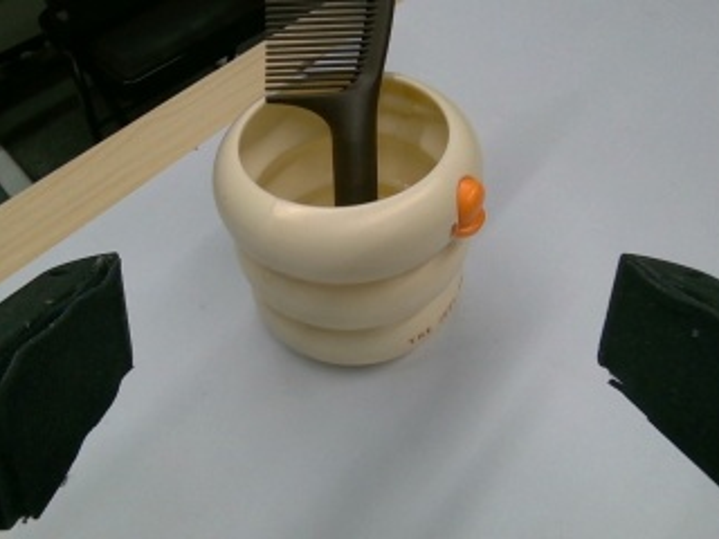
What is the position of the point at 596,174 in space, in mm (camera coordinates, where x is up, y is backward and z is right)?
(57, -299, 141)

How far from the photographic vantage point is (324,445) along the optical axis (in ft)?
0.685

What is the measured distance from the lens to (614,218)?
277 millimetres

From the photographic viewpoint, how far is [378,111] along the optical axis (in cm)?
21.7

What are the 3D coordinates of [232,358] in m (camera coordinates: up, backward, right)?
(-0.044, -0.236, -0.063)

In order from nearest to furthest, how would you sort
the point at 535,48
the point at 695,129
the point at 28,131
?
the point at 695,129 < the point at 535,48 < the point at 28,131

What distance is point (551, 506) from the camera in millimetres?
192

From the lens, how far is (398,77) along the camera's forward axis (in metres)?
0.197

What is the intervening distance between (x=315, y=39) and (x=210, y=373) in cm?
15.6

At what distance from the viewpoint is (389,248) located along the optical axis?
163 millimetres

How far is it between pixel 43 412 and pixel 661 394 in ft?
0.311

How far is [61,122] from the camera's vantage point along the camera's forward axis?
144.3cm

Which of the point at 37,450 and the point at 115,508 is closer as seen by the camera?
the point at 37,450

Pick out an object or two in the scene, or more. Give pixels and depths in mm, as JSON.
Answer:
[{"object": "dark comb", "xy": [342, 77], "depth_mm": 188}, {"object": "cream holder", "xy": [349, 232], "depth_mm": 159}]

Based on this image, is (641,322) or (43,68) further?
(43,68)

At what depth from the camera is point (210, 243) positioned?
0.924 ft

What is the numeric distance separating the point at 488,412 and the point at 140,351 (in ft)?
0.558

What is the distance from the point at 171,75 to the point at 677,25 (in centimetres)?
80.3
